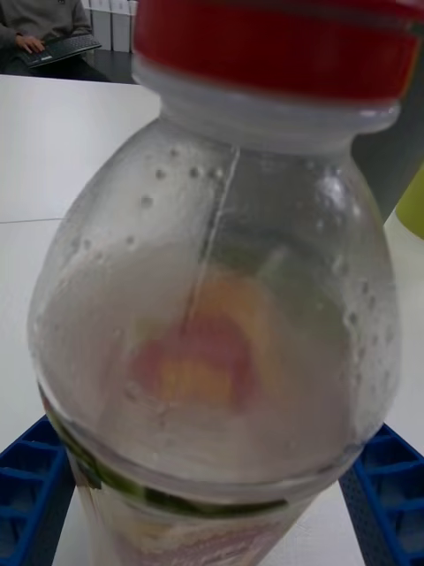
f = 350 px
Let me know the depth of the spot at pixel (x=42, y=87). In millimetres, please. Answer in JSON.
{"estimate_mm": 708}
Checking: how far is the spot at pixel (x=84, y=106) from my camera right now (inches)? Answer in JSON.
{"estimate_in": 25.2}
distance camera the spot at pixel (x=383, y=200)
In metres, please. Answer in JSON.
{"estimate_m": 0.242}
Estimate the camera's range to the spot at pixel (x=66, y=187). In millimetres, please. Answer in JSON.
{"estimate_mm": 398}
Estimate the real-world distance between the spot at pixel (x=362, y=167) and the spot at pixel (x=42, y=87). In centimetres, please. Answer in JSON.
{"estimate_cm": 74.0}
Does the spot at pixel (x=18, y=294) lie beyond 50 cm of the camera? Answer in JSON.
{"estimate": false}
